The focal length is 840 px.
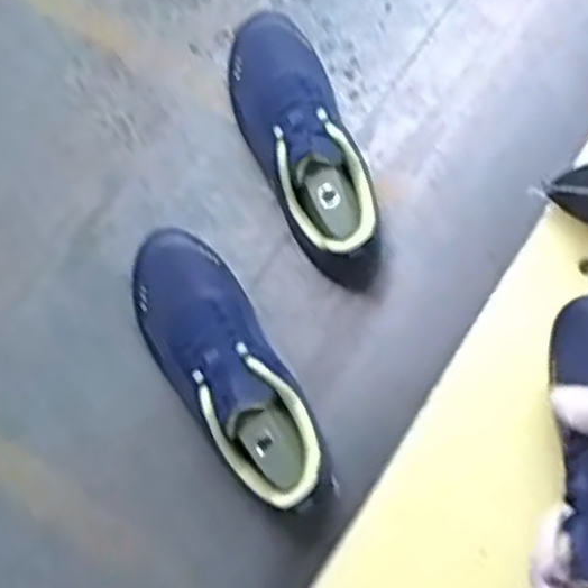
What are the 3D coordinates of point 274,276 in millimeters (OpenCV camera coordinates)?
(-16, -16, 713)

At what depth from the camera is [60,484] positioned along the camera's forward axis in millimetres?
699

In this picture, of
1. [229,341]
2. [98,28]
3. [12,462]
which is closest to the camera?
[229,341]

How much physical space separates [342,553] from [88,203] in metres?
0.363

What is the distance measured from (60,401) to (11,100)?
0.936 feet

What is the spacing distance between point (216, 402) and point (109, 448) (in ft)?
0.453

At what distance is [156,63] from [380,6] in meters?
0.216

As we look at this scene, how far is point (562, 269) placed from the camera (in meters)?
0.624

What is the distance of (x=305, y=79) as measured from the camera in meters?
0.696

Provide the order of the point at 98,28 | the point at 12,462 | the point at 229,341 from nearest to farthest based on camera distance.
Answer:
the point at 229,341 → the point at 12,462 → the point at 98,28

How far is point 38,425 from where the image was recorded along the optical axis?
2.332ft

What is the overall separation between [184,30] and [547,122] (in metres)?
0.347

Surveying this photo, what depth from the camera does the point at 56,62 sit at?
2.588 feet

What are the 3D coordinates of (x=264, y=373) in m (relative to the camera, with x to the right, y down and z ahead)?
(-0.020, 0.054, 0.617)

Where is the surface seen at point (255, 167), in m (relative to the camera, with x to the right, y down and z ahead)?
(-0.034, -0.112, 0.731)

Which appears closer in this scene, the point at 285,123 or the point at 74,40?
the point at 285,123

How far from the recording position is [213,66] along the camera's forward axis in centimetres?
75.8

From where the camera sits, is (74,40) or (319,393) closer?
(319,393)

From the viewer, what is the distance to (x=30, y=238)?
749mm

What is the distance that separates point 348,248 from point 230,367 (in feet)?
0.397

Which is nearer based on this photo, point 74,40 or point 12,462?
point 12,462

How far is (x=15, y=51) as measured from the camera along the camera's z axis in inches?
31.58

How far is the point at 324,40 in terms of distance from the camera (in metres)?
0.757
